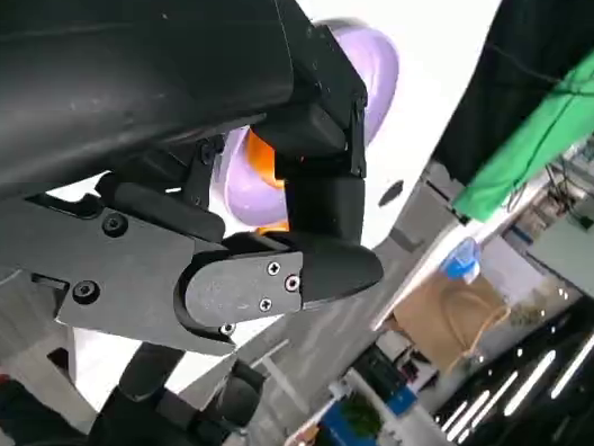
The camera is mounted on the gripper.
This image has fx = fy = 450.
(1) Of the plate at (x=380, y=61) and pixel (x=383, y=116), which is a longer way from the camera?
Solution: Pixel (x=383, y=116).
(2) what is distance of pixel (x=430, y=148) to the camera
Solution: 70.8 cm.
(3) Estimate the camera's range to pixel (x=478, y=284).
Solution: 132.4 cm.
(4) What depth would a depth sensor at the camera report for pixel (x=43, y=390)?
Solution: 162.4 cm.
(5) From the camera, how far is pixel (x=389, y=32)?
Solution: 39.0 cm.
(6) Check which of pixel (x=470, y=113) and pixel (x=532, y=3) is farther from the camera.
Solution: Pixel (x=470, y=113).
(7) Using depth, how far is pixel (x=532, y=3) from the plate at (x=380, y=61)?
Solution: 40.2 cm.
